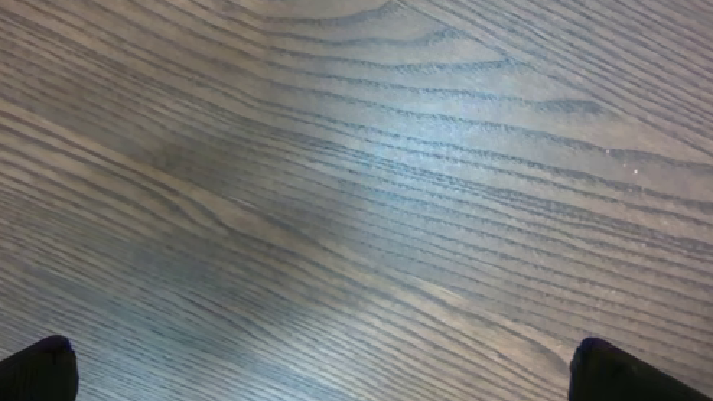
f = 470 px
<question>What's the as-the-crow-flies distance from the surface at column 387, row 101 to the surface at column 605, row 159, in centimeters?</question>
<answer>It comes to 11.6 cm.</answer>
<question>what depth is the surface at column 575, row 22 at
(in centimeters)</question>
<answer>Estimated at 23.9 cm.</answer>
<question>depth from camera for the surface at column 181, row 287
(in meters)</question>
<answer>Depth: 0.232 m.</answer>
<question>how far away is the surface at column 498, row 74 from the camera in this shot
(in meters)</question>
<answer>That's 0.237 m.</answer>
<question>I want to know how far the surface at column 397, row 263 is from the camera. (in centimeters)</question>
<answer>The surface at column 397, row 263 sits about 24.4 cm away.</answer>
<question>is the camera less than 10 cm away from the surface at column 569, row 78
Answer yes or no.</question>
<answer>No</answer>
